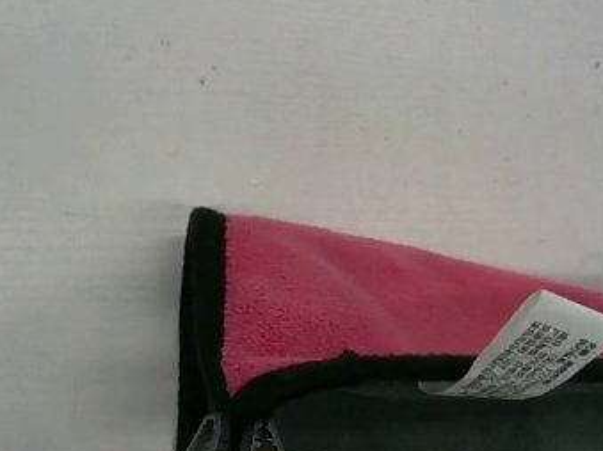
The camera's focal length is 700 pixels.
The estimated depth of pixel (95, 135) from the camera is 233 mm.
In this image, the depth of pixel (132, 61) is roughly 242 mm.
The real-world distance between pixel (132, 61) and pixel (95, 135) is approximately 29 mm.
Measured in 3D, the distance from pixel (525, 379) to pixel (146, 373) is 126 mm.
The range from the camera to pixel (452, 91) is 274 mm.
The distance between the lens and pixel (63, 244) is 224 mm.
The camera is separated from pixel (27, 29) by 234 mm.
distance from pixel (63, 244) to pixel (27, 29) is roughly 73 mm
